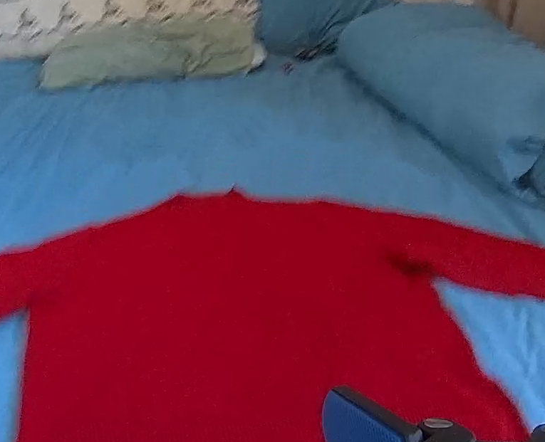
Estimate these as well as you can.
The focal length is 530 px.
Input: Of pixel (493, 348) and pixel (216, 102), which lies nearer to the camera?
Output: pixel (493, 348)
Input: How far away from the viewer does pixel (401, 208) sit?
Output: 0.743 metres
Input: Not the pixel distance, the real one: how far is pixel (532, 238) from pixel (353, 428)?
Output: 0.686 metres
